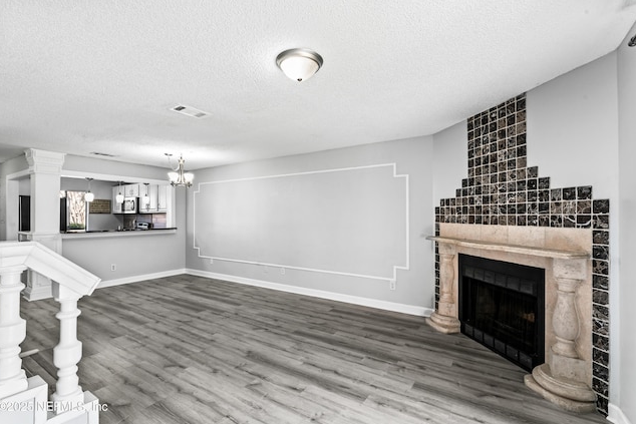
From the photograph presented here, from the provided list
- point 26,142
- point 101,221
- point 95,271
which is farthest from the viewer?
point 101,221

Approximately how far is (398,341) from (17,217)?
7282 millimetres

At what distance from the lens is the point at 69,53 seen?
1.99 meters

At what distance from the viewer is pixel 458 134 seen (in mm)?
3524

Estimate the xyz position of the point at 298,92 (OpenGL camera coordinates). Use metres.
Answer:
(-0.18, 1.08, -2.66)

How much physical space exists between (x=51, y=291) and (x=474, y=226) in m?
6.70

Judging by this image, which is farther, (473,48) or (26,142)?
(26,142)

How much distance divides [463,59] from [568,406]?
2.57 m

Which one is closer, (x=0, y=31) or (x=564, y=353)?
(x=0, y=31)

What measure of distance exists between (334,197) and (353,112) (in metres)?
1.86

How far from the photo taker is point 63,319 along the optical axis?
1.58 m

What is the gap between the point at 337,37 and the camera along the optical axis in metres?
1.82

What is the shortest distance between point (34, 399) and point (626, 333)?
3413 mm

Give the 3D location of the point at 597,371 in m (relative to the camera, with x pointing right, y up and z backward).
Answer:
(1.97, -1.13, -2.07)

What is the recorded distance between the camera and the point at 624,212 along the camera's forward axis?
6.27ft

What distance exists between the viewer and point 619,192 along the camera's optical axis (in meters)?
1.98

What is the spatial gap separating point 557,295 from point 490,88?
1801 mm

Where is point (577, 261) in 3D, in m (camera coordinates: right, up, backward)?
(1.90, -0.36, -2.14)

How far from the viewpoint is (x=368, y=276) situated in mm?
4465

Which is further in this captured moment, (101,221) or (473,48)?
(101,221)

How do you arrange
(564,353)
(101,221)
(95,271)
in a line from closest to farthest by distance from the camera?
(564,353) → (95,271) → (101,221)

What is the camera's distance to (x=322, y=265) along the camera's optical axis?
4.92 meters

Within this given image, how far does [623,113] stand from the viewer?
1923 millimetres
